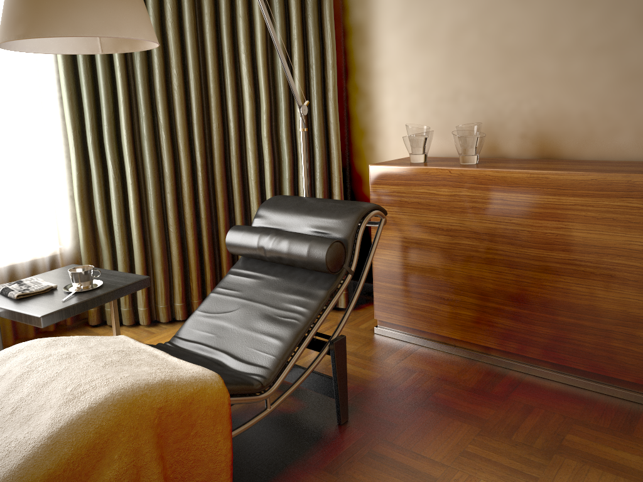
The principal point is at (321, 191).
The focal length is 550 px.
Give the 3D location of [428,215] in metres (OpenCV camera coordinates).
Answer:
(0.50, 0.11, 2.60)

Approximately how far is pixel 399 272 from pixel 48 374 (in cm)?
168

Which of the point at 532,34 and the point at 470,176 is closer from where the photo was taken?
the point at 470,176

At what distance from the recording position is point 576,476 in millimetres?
1760

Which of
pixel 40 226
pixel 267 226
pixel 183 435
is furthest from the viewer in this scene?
pixel 40 226

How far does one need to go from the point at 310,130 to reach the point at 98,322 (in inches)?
64.9

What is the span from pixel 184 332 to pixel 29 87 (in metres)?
1.68

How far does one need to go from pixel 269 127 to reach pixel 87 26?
5.52 feet

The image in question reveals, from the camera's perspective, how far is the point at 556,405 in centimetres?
216

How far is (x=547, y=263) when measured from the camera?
228 cm

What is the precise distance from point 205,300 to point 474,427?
1.15 meters

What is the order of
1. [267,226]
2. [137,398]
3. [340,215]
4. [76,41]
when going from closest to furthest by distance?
[137,398]
[76,41]
[340,215]
[267,226]

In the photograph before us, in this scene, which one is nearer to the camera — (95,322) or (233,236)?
(233,236)

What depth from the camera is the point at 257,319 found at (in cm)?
208

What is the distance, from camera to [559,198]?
2215 millimetres

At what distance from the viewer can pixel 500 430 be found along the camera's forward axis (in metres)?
2.02

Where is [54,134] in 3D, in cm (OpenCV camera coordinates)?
(-146, -31, 304)

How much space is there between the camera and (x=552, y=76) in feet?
8.47

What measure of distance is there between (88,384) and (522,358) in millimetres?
1810

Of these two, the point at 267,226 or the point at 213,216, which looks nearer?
the point at 267,226

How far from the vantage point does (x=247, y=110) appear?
312cm

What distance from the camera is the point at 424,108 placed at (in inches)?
119

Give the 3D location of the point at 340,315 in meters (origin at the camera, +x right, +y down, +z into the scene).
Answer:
(0.11, 0.72, 3.20)
